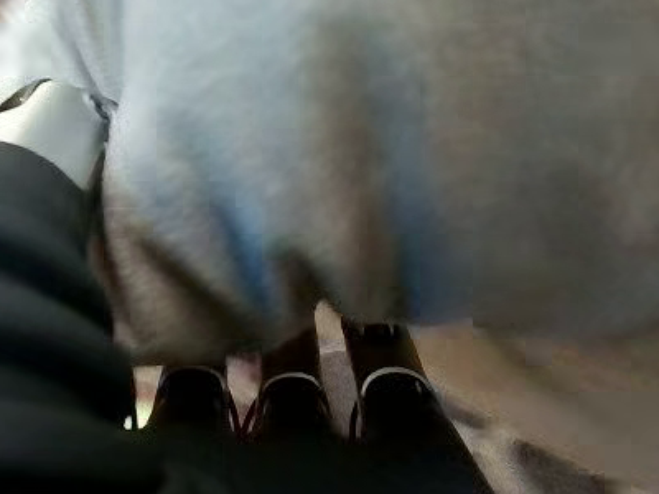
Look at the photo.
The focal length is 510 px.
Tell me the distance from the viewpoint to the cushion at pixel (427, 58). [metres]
The camera is 0.068 m from the cushion at pixel (427, 58).
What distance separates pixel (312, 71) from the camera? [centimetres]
I'd say 6.7 cm.
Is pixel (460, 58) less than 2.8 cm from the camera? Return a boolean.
False
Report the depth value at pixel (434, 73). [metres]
That's 0.069 m.
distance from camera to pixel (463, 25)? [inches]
The camera is 2.6 in from pixel (463, 25).
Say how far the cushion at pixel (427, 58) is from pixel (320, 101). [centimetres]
About 1.4 cm, straight-line.
